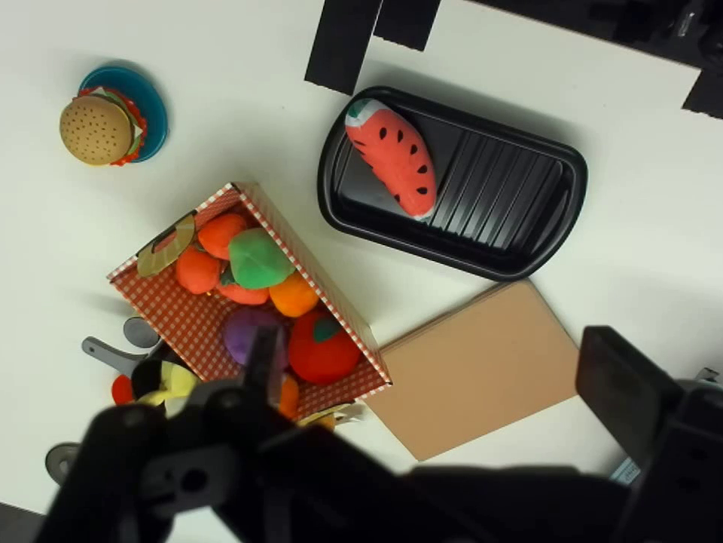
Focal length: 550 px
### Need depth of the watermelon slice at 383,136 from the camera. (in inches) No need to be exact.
19 inches

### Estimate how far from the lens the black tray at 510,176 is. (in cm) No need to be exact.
55 centimetres

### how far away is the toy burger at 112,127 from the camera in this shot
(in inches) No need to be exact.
21 inches

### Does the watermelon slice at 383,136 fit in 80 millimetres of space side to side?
Yes

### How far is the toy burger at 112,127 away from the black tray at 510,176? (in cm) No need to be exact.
39 centimetres

